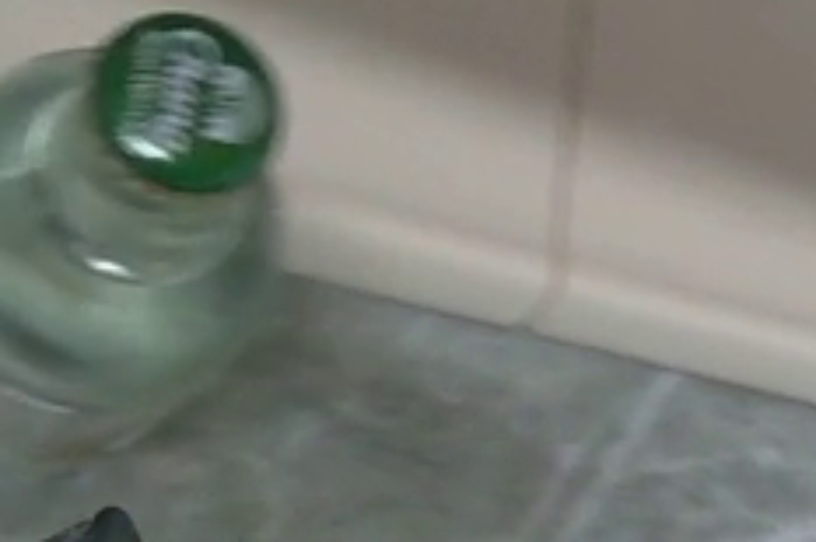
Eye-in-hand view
How wide should I open the fingers to get around the green cap at (x=180, y=89)? About 2.5cm.
Camera-to-green cap at (x=180, y=89) range? About 19.1cm.
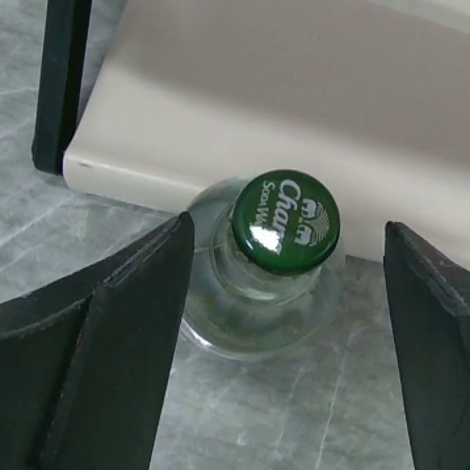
Camera-to-bottle at (x=264, y=290) range? About 14.1cm.
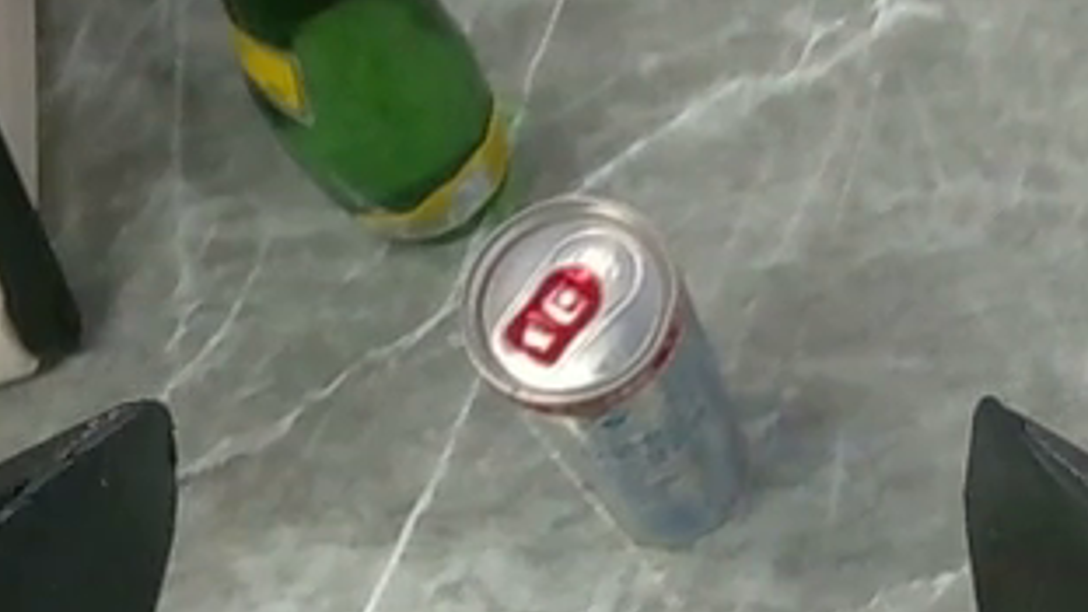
Camera-to-slim can at (x=578, y=326) range? About 31.3cm.
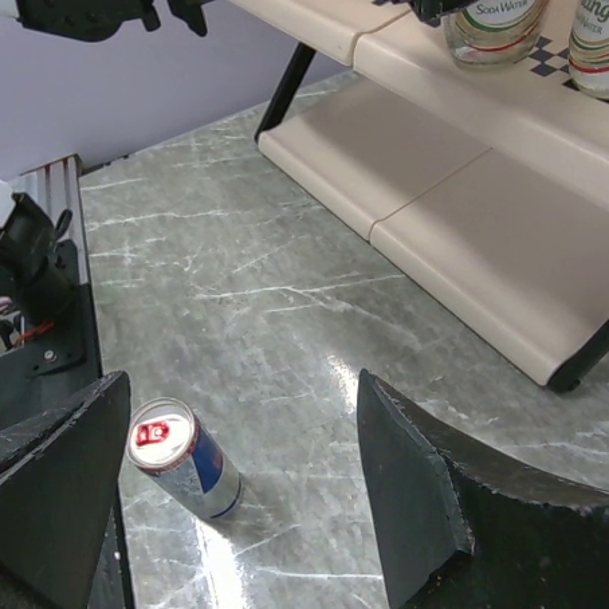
Camera-to-top tier at (x=600, y=148) range? About 28.7cm.
